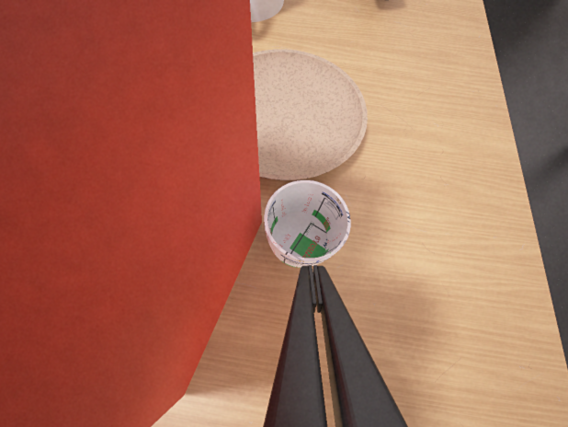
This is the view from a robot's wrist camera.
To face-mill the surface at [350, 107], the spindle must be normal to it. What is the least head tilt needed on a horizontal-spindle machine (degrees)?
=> Roughly 55 degrees
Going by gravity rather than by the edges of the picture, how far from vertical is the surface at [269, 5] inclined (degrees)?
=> Roughly 5 degrees
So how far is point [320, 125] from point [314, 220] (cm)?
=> Roughly 8.8 centimetres
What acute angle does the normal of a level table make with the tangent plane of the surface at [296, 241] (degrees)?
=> Roughly 90 degrees
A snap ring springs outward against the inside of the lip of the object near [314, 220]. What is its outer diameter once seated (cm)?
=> Roughly 4.7 centimetres
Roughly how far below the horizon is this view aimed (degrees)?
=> Roughly 67 degrees
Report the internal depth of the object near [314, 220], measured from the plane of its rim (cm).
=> Roughly 3.8 centimetres
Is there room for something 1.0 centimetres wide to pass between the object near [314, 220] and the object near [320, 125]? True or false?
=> True
